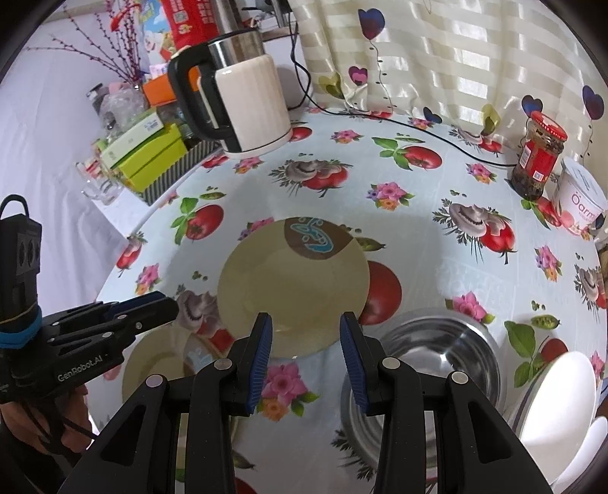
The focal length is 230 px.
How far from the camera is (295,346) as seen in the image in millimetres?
183

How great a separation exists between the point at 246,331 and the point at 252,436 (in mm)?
99

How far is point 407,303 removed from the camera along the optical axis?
0.648 ft

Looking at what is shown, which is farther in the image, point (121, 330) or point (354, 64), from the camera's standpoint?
point (354, 64)

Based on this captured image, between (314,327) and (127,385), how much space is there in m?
0.225

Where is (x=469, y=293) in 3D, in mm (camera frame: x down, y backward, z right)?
(34, -186, 164)

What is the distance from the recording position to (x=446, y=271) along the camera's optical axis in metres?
0.205

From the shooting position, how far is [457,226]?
23.0 cm

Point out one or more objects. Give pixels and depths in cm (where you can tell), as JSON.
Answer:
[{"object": "red-lidded jar", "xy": [540, 156]}, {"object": "heart-printed curtain", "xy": [456, 57]}, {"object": "white tub", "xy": [581, 201]}, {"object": "tabletop", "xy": [418, 228], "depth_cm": 23.9}, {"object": "white electric kettle", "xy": [243, 106], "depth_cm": 31.2}, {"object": "steel bowl", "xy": [429, 361], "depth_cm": 15.9}]

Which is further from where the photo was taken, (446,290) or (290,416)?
(446,290)

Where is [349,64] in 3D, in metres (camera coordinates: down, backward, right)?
(-0.404, -0.356, 0.096)

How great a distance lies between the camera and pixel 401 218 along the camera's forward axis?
251 millimetres

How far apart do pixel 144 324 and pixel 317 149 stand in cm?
35.6

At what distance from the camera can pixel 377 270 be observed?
0.223 metres

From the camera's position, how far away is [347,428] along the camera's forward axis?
0.403 feet

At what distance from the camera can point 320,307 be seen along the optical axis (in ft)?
0.676

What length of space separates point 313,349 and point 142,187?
0.467 m
